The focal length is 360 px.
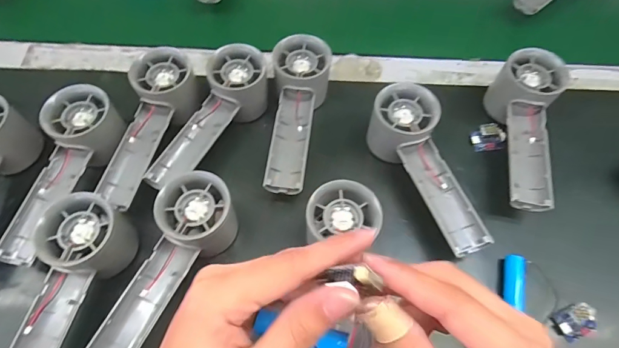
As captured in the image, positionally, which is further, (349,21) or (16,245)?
(349,21)

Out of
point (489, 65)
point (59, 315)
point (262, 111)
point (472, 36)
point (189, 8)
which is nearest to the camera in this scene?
point (59, 315)

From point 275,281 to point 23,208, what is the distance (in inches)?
10.29

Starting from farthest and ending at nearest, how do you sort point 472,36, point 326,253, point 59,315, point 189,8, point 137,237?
point 472,36
point 189,8
point 137,237
point 59,315
point 326,253

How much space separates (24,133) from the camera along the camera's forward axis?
0.339 metres

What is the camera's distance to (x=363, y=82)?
1.357ft

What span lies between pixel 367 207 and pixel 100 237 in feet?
0.683

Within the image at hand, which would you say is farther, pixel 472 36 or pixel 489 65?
pixel 472 36

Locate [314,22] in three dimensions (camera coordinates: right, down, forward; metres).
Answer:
(0.008, -0.251, 0.607)

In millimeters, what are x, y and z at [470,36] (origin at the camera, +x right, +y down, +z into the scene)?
(259, -222, 594)

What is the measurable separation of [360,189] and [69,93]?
0.274m

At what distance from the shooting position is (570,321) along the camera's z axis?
0.293 m

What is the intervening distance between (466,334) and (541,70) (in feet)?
1.017

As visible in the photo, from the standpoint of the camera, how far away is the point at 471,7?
23.05 inches

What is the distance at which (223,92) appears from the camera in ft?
1.129

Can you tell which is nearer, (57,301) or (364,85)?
(57,301)

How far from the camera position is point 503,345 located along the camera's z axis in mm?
151

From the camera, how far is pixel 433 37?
61.5 centimetres

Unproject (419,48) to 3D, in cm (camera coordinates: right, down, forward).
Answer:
(18.8, -21.5, 62.9)

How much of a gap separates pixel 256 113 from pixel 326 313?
256 millimetres

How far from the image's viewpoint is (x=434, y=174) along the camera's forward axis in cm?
33.1

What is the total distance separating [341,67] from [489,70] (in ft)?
0.555

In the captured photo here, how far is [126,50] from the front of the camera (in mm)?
427
